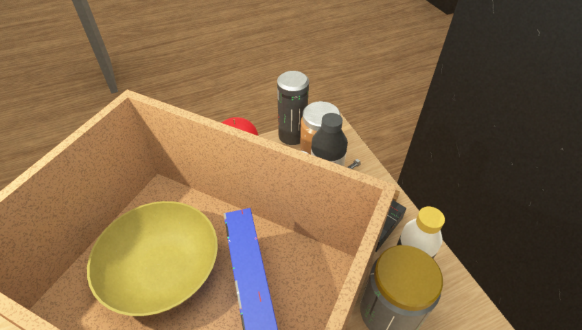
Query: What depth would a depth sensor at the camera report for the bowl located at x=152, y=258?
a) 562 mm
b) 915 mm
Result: a)
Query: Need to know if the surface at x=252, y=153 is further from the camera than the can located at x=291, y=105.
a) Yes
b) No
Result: b)
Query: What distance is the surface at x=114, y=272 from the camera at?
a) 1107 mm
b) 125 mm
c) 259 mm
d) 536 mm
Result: d)
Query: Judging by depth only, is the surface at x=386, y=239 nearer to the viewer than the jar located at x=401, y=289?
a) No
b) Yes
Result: a)
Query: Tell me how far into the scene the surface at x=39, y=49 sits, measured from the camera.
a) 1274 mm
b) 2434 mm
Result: b)
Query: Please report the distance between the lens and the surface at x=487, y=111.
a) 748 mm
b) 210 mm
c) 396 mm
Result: a)
